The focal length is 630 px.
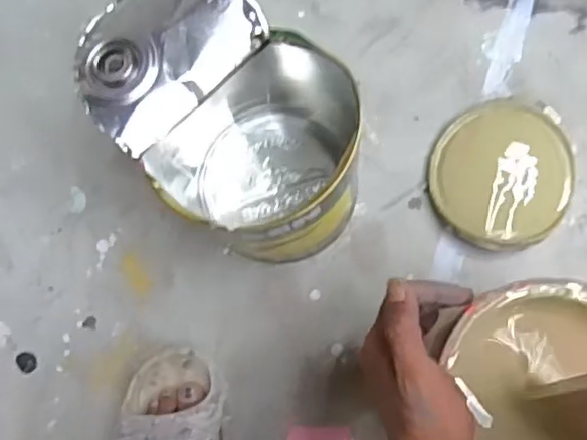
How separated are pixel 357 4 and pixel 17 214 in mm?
439

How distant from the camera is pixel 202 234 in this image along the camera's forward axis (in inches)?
26.59

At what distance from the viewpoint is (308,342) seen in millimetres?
647

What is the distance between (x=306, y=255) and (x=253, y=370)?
13.0cm

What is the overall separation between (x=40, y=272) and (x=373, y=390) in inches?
16.50

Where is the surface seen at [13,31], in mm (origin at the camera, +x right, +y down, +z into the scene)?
(-312, -210, 721)

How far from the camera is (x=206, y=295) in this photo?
0.66 metres

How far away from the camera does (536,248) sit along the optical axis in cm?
65.1

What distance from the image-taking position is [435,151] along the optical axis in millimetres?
665

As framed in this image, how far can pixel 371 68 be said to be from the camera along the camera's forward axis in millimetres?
695

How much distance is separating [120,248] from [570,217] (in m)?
0.48

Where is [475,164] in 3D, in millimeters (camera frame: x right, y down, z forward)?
(191, -58, 656)

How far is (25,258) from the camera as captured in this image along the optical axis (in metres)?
0.69

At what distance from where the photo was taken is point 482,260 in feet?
2.14

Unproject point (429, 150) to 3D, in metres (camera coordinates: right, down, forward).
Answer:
(0.146, -0.074, 0.672)

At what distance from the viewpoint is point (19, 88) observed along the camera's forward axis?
71.0 centimetres

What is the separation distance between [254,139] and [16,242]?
0.926 ft

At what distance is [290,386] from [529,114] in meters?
0.37

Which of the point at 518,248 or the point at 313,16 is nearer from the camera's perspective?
the point at 518,248
